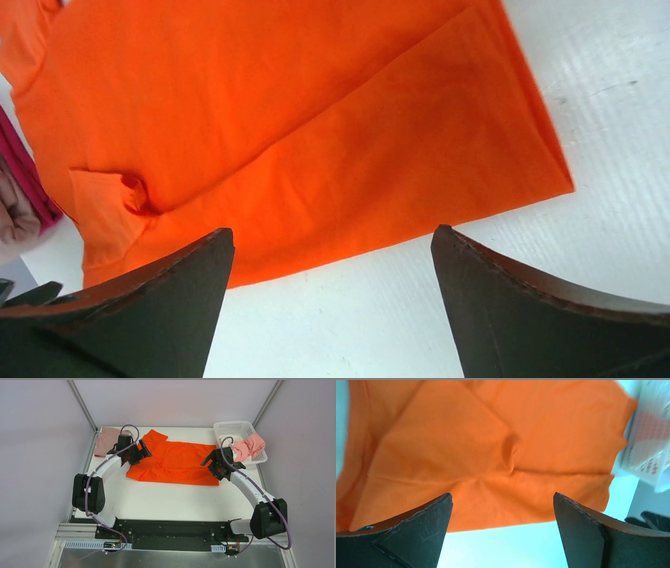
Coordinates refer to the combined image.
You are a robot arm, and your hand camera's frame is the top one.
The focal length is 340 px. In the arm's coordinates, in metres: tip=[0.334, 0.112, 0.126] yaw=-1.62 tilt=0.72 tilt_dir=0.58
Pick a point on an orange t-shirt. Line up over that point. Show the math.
Orange t-shirt: pixel (300, 134)
Where the gripper would land: (403, 169)
Error right in the image ≈ -0.084 m
Error up in the image ≈ 0.019 m
Image right, in the arm's axes = (cos(yaw), sin(yaw)) = (cos(-1.62), sin(-1.62)) = (-0.049, -0.999)
Image up, in the arm's axes = (-sin(yaw), cos(yaw)) = (0.999, -0.049)
Move = error right × image right + error up × image up = -0.084 × (-0.049, -0.999) + 0.019 × (0.999, -0.049) = (0.023, 0.083) m
New position = tip + move = (0.334, 0.112) + (0.023, 0.083) = (0.357, 0.195) m
Length of the move = √(0.023² + 0.083²) = 0.086 m
Already lined up (within 0.02 m)? 0.086 ≥ 0.02, so no
